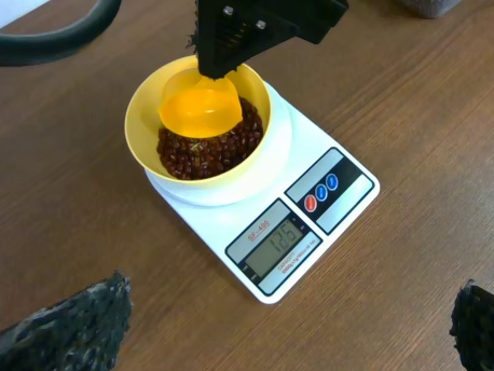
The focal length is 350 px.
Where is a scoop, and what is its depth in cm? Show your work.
Location: (200, 111)
Edge pixels: (162, 103), (239, 103)
Size in the image = 239 - 162 = 77 px
Actual size: about 6.2 cm
Depth = focal length * actual size / size in the image = 350 * 6.2 / 77 = 28.2 cm
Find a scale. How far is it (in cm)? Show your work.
Location: (302, 193)
Edge pixels: (205, 243), (320, 129)
Size in the image = sqrt((320 - 205)^2 + (243 - 129)^2) = 162 px
Actual size: about 15.1 cm
Depth = focal length * actual size / size in the image = 350 * 15.1 / 162 = 32.6 cm
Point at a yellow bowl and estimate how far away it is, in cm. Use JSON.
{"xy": [141, 121], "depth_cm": 29.5}
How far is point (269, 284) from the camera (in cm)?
29.4
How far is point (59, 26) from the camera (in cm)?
43.9
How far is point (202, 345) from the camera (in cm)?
29.2
